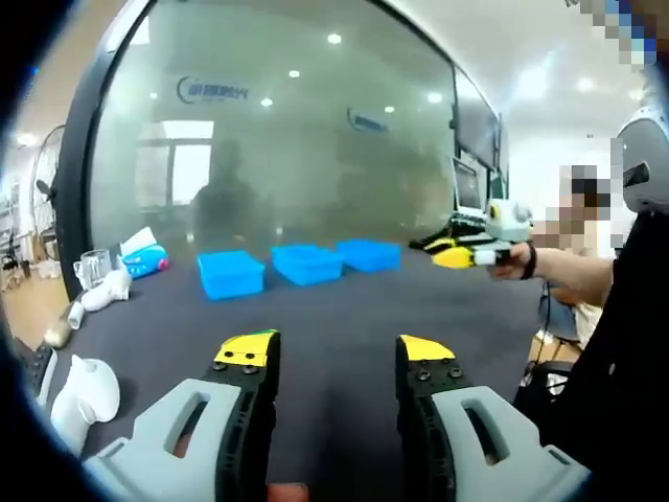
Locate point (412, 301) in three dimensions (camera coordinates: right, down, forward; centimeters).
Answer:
(13.0, 10.7, 38.4)

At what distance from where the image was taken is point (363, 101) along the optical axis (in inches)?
31.95

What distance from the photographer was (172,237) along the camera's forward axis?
0.502 meters

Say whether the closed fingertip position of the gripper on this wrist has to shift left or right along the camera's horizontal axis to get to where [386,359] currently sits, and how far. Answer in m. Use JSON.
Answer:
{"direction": "right", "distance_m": 0.054}

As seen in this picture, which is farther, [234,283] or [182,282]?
[182,282]

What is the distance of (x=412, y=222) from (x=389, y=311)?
870 millimetres

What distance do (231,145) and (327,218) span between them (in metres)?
0.427

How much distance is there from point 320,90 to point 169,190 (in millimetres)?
624

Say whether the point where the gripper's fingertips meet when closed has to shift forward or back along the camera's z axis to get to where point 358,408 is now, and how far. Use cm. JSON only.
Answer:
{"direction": "forward", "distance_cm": 3.2}

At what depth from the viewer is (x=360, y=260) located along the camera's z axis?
0.571m

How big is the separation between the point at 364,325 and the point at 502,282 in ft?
1.341

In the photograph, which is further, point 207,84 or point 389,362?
point 207,84

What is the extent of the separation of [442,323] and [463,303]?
0.324 ft

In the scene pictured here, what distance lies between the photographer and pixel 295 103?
64.6 centimetres

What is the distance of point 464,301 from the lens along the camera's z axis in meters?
0.370

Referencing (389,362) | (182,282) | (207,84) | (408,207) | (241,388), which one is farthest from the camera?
(408,207)

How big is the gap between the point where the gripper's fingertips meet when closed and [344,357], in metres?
0.135

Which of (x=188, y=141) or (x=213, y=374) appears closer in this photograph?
(x=213, y=374)

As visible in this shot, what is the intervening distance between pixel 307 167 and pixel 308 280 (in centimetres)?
43.7

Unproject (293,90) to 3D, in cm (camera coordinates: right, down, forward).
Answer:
(-16.9, -53.3, 62.9)

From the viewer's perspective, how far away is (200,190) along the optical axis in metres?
0.531

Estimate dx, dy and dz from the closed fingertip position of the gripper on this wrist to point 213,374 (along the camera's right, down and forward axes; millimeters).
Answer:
(-47, 0, -60)

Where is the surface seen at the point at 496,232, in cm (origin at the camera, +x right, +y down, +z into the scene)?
(25.9, -1.8, 30.8)

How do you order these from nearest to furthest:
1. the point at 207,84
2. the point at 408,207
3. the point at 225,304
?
the point at 225,304 < the point at 207,84 < the point at 408,207

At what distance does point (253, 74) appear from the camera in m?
0.531

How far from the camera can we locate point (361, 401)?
16.5 cm

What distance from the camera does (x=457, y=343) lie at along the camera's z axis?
9.61 inches
